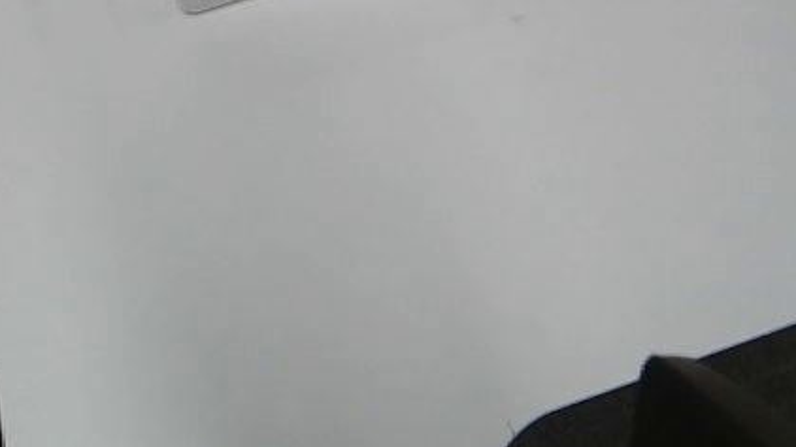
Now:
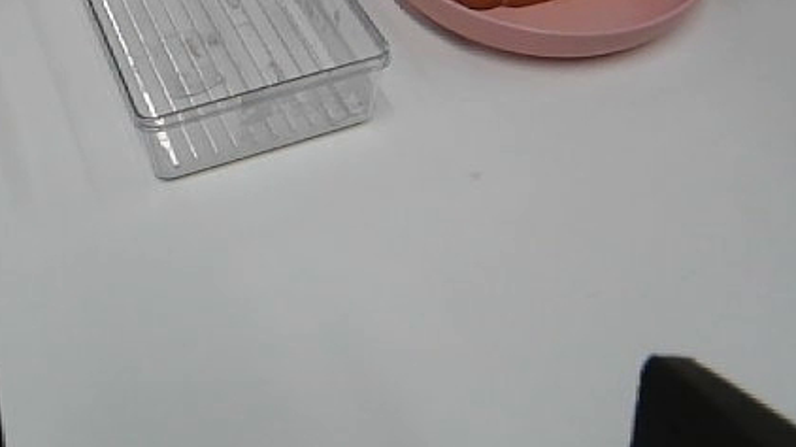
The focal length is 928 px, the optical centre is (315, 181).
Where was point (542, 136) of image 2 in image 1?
out of view
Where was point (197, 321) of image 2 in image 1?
[226, 179]
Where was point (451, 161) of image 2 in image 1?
[497, 0]
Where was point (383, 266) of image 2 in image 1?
[416, 125]
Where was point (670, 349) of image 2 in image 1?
[697, 228]
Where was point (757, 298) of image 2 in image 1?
[795, 175]
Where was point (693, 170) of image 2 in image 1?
[756, 21]
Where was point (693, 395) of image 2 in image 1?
on the gripper
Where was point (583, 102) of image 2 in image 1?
out of view
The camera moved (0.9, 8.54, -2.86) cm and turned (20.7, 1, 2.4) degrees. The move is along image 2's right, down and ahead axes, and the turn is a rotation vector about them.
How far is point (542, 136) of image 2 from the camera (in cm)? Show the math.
Match in image 1: out of view, so can't triangulate
Depth ≈ 49.8 cm
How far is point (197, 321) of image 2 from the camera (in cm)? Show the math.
Match in image 1: (226, 179)
Lens distortion: small
With the camera's turn undone = (226, 179) rotated by (-20.7, -1, -2.4) degrees = (210, 534)
Parallax in y = 534 - 321 = 213 px
Pixels from centre = 534 - 181 = 353 px
Depth = (focal length × move down - pixels from centre × move ahead) / parallax = (928 × 8.54 - 353 × (-2.86)) / 213 = (7925.12 - (-1009.58)) / 213 = 8934.7 / 213 = 41.9 cm
